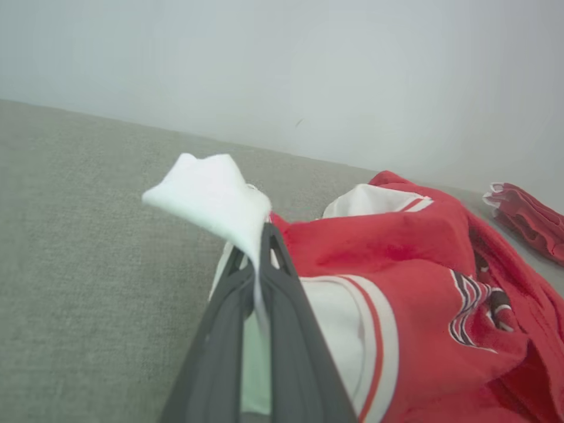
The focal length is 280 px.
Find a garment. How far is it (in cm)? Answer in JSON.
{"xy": [552, 232], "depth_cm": 35.7}
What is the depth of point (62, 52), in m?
0.414
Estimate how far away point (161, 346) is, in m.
0.148
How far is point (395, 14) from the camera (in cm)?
46.2
